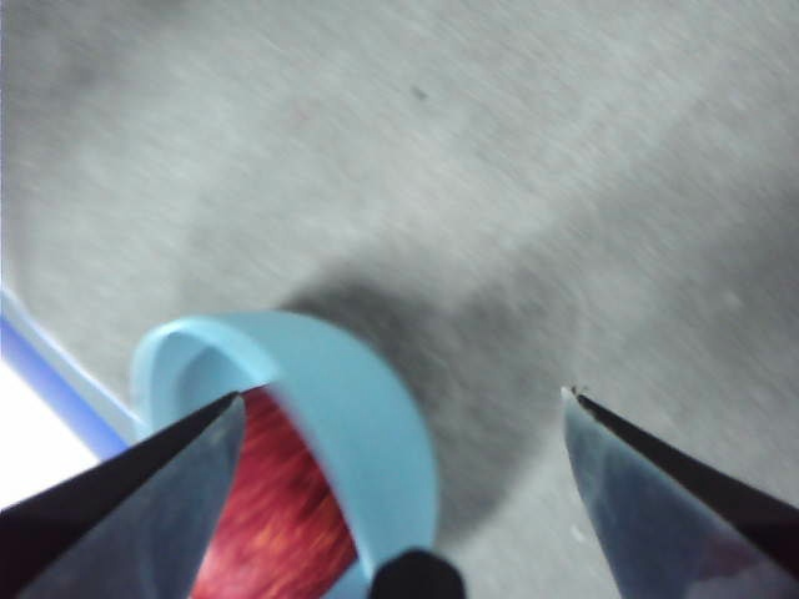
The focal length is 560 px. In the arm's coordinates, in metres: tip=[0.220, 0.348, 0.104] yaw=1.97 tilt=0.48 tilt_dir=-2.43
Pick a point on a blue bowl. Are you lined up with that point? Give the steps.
Blue bowl: at (356, 417)
Where the gripper would land: (443, 380)
Error right in the picture ≈ -0.025 m
Error up in the picture ≈ -0.010 m
Picture right, in the arm's axes = (cos(yaw), sin(yaw)) = (cos(1.97), sin(1.97)) = (-0.389, 0.921)
Picture up, in the arm's axes = (-sin(yaw), cos(yaw)) = (-0.921, -0.389)
Move = error right × picture right + error up × picture up = -0.025 × (-0.389, 0.921) + (-0.010) × (-0.921, -0.389) = (0.019, -0.019) m
New position = tip + move = (0.220, 0.348) + (0.019, -0.019) = (0.239, 0.329) m
Length of the move = √(0.019² + (-0.019)²) = 0.027 m
Lined up (within 0.02 m)? 0.027 ≥ 0.02, so no
